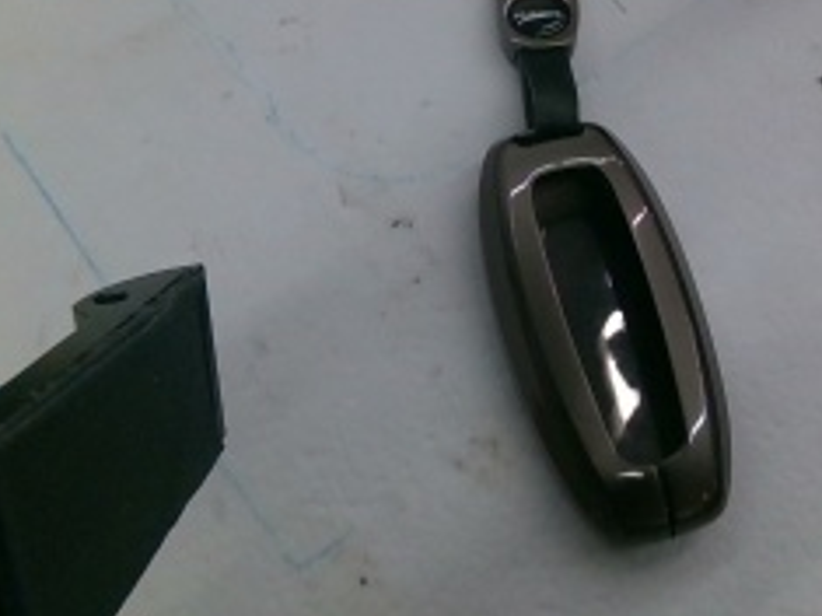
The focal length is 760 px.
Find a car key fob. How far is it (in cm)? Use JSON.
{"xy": [589, 271], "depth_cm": 15.6}
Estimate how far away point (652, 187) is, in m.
0.166
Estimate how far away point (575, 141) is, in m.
0.166
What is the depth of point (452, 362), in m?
0.165
